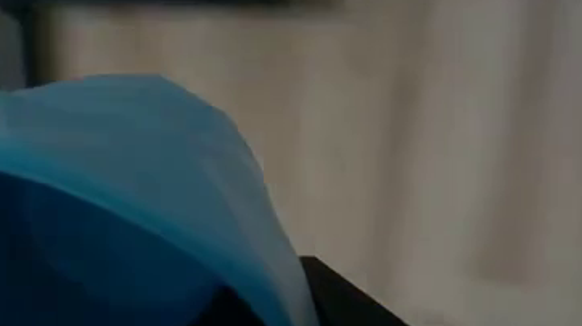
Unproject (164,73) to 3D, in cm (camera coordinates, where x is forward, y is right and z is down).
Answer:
(34.3, -8.4, -5.9)

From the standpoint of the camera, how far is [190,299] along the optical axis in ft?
0.50

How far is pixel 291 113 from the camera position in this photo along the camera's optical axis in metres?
0.33

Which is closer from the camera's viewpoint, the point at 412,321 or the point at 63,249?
the point at 63,249

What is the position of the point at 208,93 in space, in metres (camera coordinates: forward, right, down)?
(0.340, -0.055, -0.045)

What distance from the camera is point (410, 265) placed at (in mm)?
340

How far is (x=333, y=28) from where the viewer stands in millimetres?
315

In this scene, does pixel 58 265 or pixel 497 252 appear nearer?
pixel 58 265

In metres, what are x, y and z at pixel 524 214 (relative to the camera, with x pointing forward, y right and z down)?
(0.319, 0.137, 0.031)

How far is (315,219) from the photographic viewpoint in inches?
13.61

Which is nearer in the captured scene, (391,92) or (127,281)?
(127,281)

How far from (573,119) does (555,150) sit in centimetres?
1.9

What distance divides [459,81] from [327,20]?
0.273 ft

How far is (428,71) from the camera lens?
31.0 centimetres

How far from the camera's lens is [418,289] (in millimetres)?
343

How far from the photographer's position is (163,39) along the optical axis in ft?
1.11

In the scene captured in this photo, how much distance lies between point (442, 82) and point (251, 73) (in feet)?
0.37

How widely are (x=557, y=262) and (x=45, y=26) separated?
0.36 metres

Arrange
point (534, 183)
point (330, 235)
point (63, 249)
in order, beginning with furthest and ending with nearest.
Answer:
point (330, 235) → point (534, 183) → point (63, 249)

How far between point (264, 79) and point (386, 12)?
82 mm

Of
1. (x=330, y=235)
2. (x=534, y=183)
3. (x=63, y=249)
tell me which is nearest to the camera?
(x=63, y=249)

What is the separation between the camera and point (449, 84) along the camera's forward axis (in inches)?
12.19

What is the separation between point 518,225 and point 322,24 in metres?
0.17
